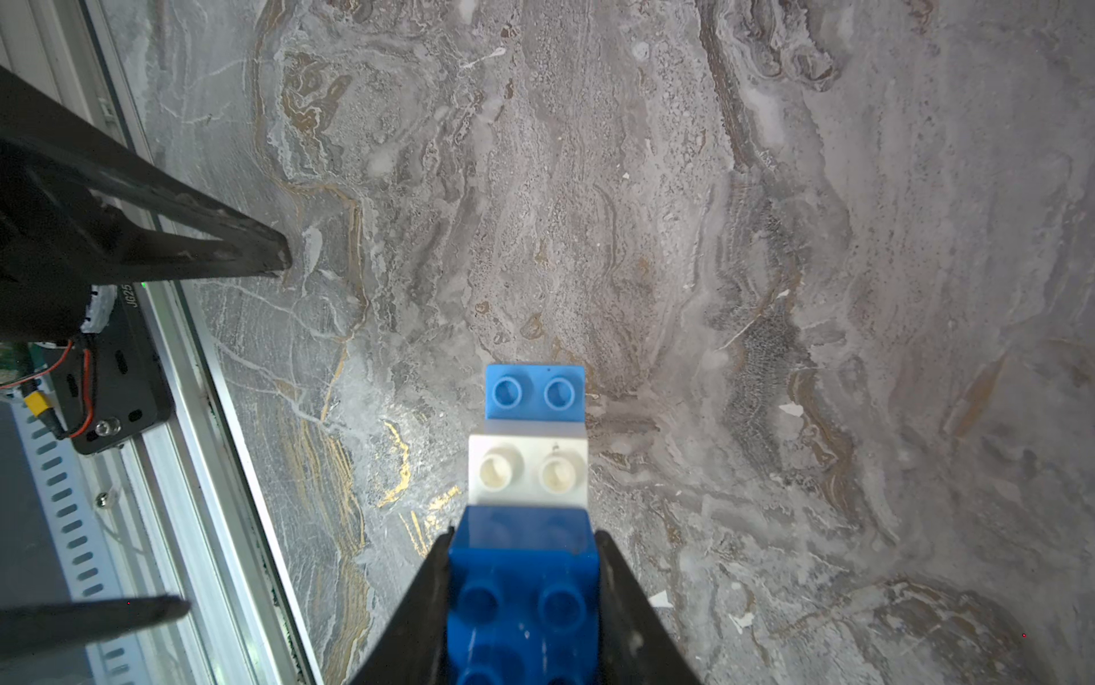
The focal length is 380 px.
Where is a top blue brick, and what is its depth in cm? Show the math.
Location: (530, 391)
Edge pixels: (486, 391), (584, 394)
Size in pixels = sqrt((584 - 486)^2 + (394 - 391)^2) = 98 px
Physical size: about 2.8 cm
Distance = focal length * physical size / size in pixels = 380 * 2.8 / 98 = 10.9 cm
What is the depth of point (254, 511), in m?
0.258
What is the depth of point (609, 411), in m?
0.231
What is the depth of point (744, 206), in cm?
22.3
